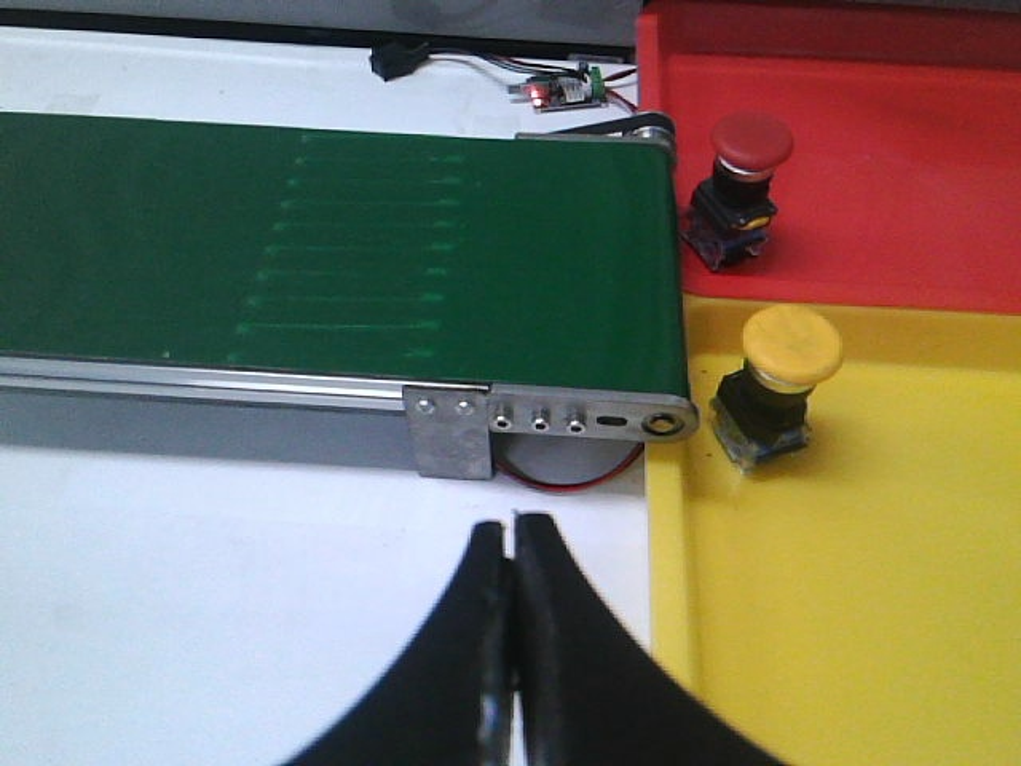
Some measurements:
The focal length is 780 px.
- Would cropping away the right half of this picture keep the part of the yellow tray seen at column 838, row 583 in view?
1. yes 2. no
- 2.
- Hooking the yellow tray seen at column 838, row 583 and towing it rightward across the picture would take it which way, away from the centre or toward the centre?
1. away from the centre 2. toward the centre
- 1.
